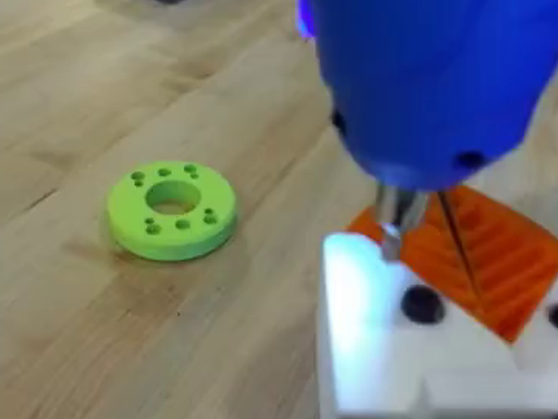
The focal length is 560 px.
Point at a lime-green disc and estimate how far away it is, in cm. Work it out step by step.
Location: (172, 200)
Endpoints: (107, 211), (235, 211)
Size in the image = 235 - 107 = 128 px
Physical size ≈ 8.6 cm
Depth = focal length · physical size / size in the image = 560 · 8.6 / 128 = 37.6 cm
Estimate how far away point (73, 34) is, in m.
0.610
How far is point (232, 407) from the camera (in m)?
0.299
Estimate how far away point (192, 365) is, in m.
0.315
